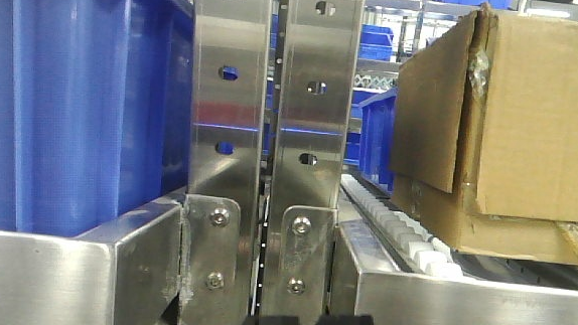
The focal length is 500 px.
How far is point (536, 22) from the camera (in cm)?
38.6
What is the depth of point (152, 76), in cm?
36.2
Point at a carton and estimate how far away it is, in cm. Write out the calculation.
Location: (514, 125)
Endpoints: (506, 257), (531, 19)
Size in pixels = √((531 - 506)² + (257 - 19)²) = 239 px
Real size ≈ 18.6 cm
Depth = focal length · real size / size in pixels = 500 · 18.6 / 239 = 38.9 cm
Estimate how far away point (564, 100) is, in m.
0.395
